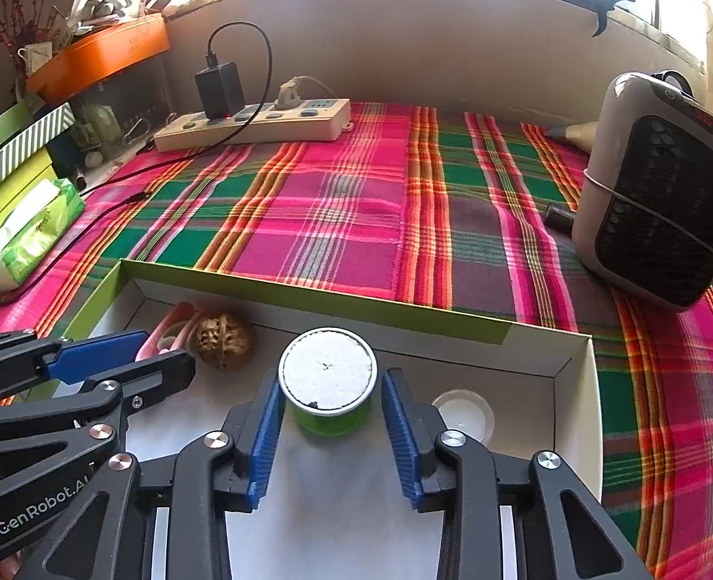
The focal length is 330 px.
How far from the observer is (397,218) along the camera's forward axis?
0.215 metres

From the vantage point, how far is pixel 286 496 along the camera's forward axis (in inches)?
4.20

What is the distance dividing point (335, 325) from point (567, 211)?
194 millimetres

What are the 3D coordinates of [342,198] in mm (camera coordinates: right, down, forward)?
(-10, -67, 233)

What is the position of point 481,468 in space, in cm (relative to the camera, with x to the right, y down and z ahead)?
(3.1, 4.3, 6.6)

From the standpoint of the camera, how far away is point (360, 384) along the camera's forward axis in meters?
0.105

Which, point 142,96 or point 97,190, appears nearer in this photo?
point 97,190

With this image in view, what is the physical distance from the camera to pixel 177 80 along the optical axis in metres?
0.425

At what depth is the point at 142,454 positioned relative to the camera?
4.48 inches

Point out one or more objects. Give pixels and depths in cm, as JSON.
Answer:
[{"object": "pink clip", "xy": [168, 334], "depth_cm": 14.0}]

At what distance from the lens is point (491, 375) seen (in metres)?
0.135

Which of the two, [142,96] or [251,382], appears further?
[142,96]

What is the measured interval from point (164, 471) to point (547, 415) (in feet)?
0.479

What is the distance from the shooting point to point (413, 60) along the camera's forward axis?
1.184 ft

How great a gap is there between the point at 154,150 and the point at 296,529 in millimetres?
473

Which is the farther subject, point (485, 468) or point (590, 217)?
point (590, 217)

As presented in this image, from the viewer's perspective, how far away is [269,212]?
0.741 feet

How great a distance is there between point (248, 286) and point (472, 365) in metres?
0.105
